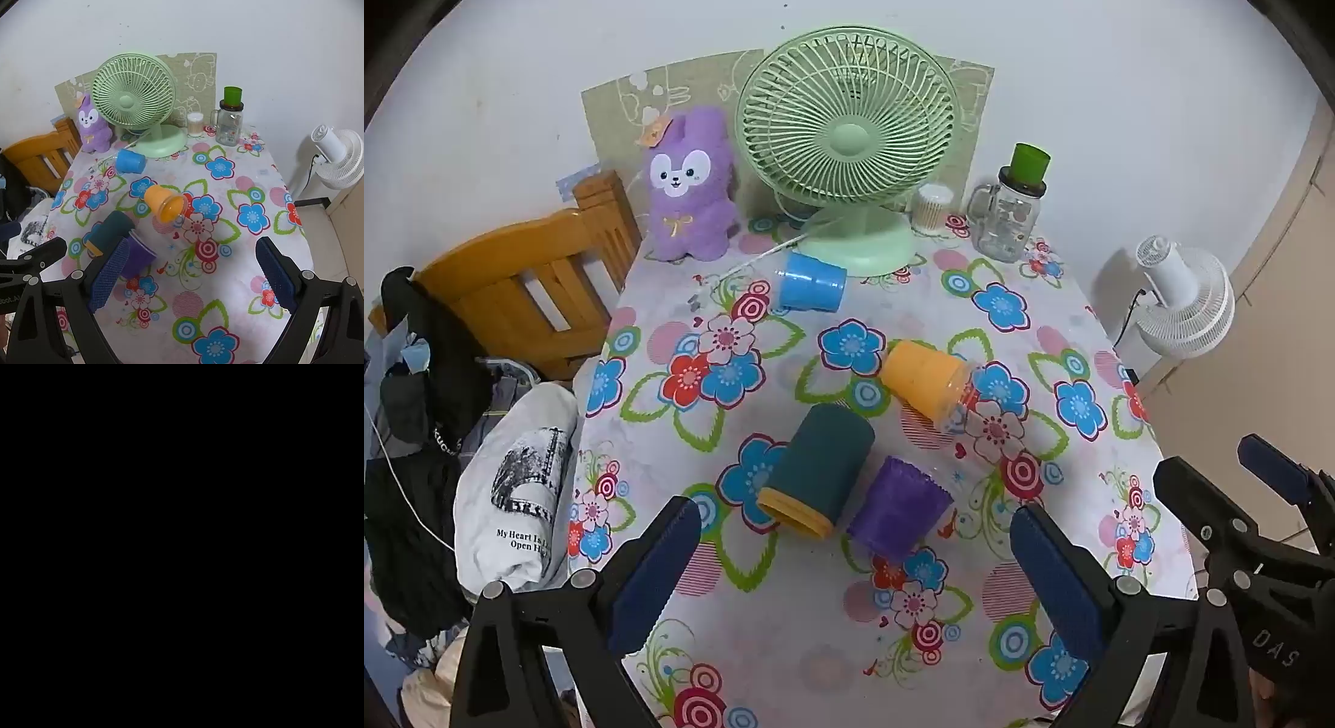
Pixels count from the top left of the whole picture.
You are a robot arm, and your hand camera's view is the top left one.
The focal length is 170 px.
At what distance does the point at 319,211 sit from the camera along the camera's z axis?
108.6 cm

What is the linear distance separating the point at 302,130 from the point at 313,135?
10.5cm

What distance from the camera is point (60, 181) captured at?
2.616 feet

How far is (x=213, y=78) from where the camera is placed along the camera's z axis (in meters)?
0.51

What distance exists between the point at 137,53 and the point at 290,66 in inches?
20.70

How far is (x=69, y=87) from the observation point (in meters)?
0.48

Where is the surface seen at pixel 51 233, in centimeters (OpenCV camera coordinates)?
(-38.3, 14.2, 37.8)

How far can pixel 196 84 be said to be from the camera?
52.3 cm

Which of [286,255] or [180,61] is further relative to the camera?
[180,61]

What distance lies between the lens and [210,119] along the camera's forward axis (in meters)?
0.63

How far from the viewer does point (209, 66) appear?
47.2cm

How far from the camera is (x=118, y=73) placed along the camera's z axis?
0.995 feet

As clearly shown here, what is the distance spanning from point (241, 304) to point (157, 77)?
1.600 ft

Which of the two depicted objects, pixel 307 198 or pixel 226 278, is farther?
pixel 307 198

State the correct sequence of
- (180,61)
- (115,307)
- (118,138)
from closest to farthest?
(115,307) → (180,61) → (118,138)

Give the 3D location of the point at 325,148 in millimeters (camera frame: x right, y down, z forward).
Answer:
(557, -141, 493)

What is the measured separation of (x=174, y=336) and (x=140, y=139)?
1.862ft
